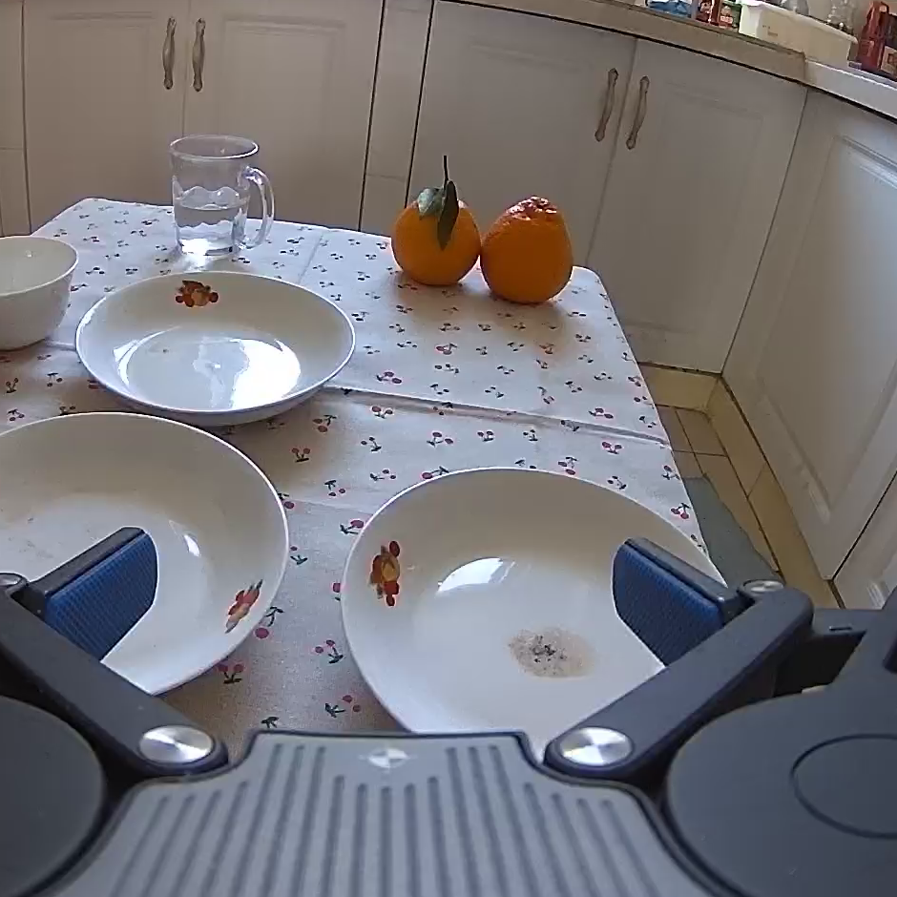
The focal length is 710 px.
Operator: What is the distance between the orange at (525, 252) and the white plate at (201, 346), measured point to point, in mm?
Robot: 279
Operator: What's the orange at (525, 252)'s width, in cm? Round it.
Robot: 8
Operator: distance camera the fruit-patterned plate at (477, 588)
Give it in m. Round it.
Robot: 0.32
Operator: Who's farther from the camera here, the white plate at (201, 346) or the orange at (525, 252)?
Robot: orange
